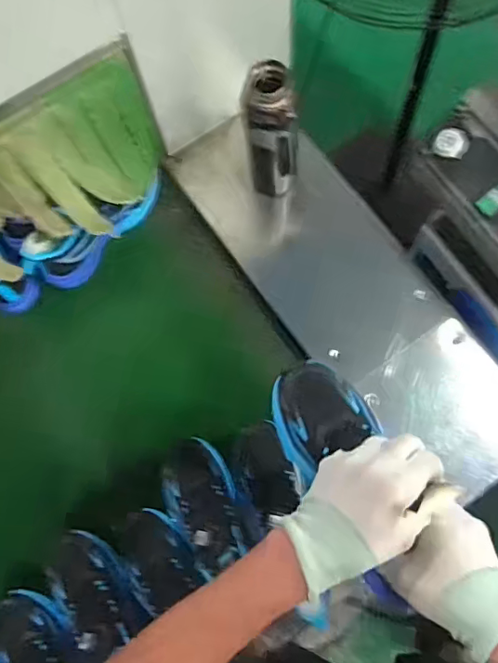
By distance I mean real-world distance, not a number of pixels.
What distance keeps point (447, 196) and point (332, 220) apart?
195 mm

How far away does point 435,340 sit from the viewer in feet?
2.81

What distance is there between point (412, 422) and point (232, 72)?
66.4 cm

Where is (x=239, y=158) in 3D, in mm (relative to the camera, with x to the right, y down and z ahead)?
(-16, -316, 997)

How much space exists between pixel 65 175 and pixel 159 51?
233 mm

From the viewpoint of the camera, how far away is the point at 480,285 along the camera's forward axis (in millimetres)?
1012

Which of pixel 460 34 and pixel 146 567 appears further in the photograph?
pixel 460 34

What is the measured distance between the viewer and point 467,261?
1.02m

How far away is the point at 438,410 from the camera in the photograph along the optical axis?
2.716 ft

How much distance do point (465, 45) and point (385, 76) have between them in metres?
0.43

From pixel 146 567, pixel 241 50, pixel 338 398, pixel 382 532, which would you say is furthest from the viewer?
pixel 241 50

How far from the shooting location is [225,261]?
3.188ft

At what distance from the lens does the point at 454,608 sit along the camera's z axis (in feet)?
1.29

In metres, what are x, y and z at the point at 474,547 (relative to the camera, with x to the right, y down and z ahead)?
(0.186, 0.179, 0.416)

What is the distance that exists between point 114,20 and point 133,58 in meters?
0.07

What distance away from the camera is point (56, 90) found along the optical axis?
2.547 ft

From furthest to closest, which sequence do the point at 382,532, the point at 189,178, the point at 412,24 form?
the point at 412,24
the point at 189,178
the point at 382,532

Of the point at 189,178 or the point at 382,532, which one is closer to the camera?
the point at 382,532

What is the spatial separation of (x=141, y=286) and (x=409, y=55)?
3.546ft

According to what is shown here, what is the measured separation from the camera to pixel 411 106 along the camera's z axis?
1373mm

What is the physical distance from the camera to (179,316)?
38.45 inches

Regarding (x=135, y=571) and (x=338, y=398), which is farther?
(x=135, y=571)

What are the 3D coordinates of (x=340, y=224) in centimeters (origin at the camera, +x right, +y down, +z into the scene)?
(16.0, -18.5, 92.7)
